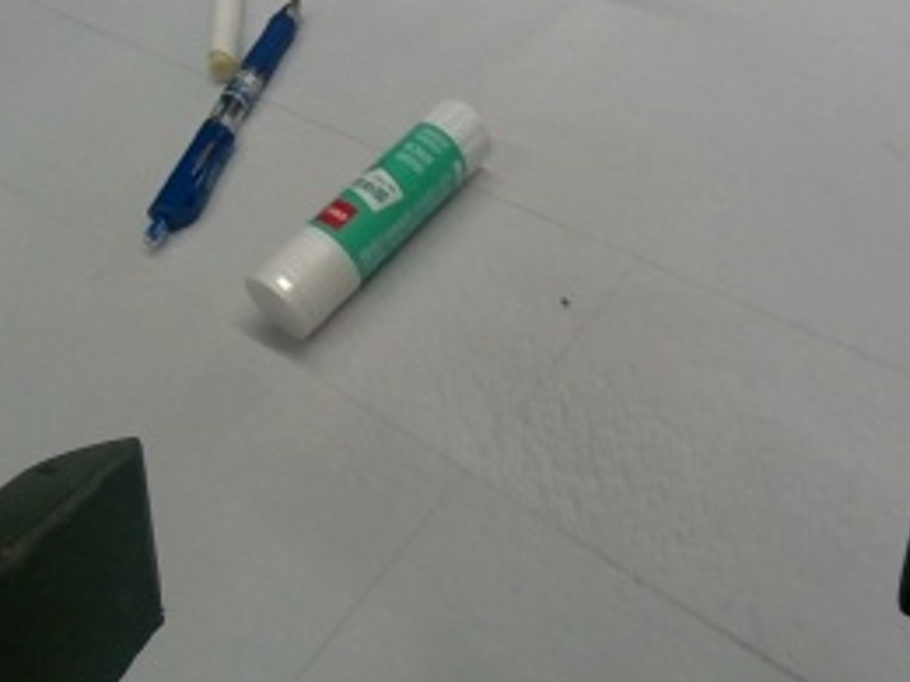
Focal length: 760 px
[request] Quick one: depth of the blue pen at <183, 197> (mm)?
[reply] Around 277 millimeters.
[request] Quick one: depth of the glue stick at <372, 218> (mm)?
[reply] Around 238 millimeters.
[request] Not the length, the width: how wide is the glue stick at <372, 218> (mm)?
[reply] Something like 23 millimeters.
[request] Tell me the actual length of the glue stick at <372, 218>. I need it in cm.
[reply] Estimated 9.7 centimeters.
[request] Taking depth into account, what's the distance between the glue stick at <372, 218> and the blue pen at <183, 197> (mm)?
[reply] The distance is about 85 millimeters.
